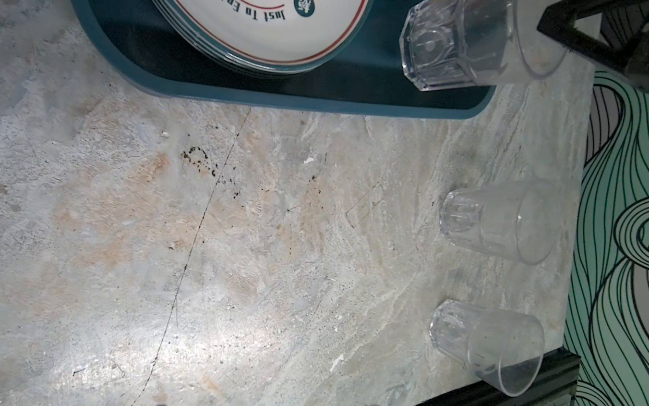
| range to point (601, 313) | 66.0 centimeters |
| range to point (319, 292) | 33.0 centimeters |
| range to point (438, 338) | 42.5 centimeters |
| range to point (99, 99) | 21.3 centimeters |
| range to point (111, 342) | 21.8 centimeters |
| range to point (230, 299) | 27.4 centimeters |
